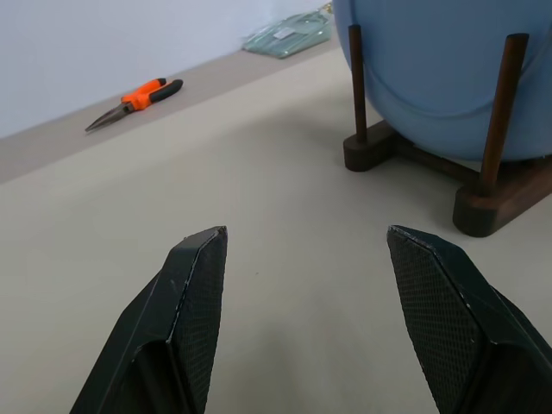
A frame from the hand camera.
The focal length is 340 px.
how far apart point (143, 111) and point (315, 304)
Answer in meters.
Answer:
About 0.417 m, straight-line.
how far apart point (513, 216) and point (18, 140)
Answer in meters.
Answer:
About 0.582 m, straight-line.
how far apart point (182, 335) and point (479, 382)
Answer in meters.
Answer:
About 0.055 m, straight-line.
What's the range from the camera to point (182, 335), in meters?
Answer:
0.062 m, roughly.
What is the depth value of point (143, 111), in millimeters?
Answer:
470 mm, roughly.
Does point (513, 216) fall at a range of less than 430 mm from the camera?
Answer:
yes
